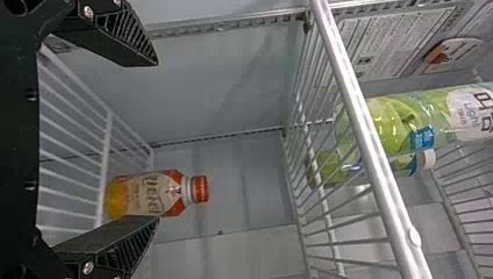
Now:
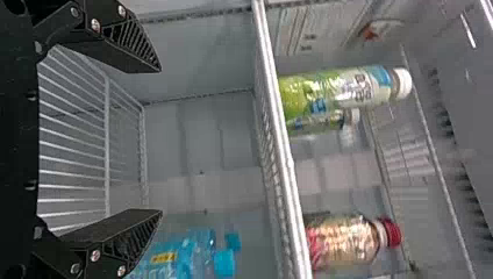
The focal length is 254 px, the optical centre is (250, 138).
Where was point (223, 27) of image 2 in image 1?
[263, 42]
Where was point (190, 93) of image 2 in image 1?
[209, 133]
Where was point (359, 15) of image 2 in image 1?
[430, 32]
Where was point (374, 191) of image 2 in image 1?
[450, 257]
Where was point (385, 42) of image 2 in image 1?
[456, 65]
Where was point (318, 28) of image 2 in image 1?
[376, 48]
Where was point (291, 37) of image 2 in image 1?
hidden
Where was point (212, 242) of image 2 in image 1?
out of view
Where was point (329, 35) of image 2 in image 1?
[388, 58]
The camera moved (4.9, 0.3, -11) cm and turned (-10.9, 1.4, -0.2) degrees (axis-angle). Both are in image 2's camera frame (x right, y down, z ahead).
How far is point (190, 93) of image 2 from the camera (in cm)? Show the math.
In image 1: (209, 133)
Lens distortion: small
Without the rotation = (209, 133) rotated by (10.9, -1.4, 0.2) degrees = (202, 84)
Shift in x = 202 - 190 = 12 px
Pixels from centre = 202 - 250 = -48 px
Depth = (focal length * move right - pixels from centre * move ahead) / shift = (254 * 4.9 - (-48) * (-11)) / 12 = (1244.6 - 528) / 12 = 716.6 / 12 = 59.7 cm
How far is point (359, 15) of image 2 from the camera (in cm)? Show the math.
In image 1: (430, 32)
Lens distortion: small
Without the rotation = (430, 32) rotated by (10.9, -1.4, 0.2) degrees = (440, -27)
Shift in x = 440 - 359 = 81 px
Pixels from centre = 440 - 250 = 190 px
Depth = (focal length * move right - pixels from centre * move ahead) / shift = (254 * 4.9 - 190 * (-11)) / 81 = (1244.6 - (-2090)) / 81 = 3334.6 / 81 = 41.2 cm
